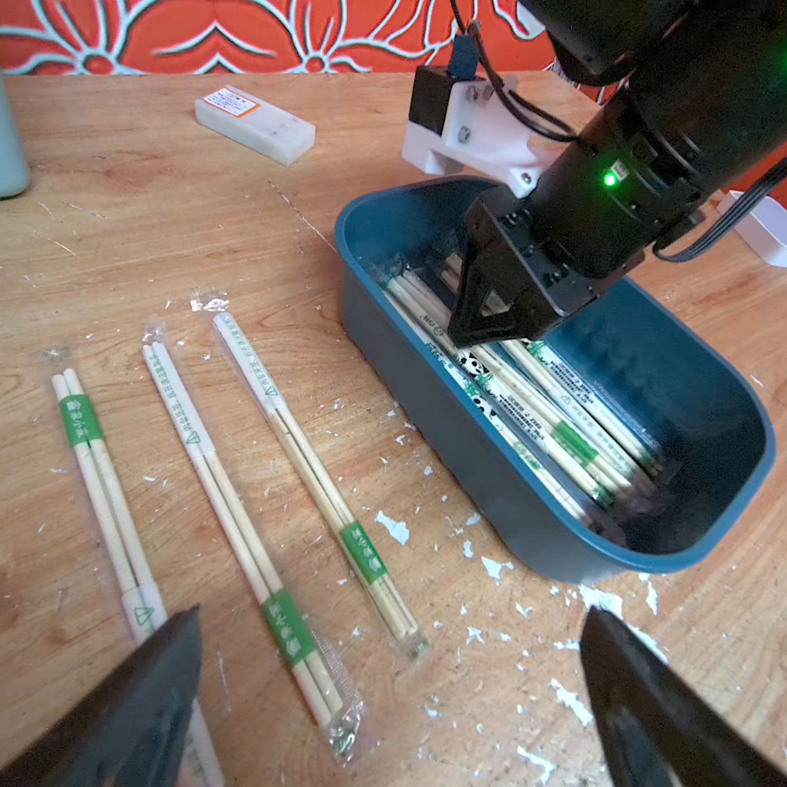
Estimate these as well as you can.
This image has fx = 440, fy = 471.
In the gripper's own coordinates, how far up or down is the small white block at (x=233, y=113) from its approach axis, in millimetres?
Move the gripper 110 millimetres up.
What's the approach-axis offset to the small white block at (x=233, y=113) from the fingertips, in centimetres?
I'd say 38.7 centimetres.
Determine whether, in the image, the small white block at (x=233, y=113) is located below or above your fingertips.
In the image, the small white block at (x=233, y=113) is above the fingertips.
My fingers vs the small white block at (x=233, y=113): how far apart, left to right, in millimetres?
Estimate: 135 millimetres left.
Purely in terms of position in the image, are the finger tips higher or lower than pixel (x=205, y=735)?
The finger tips are higher in the image.
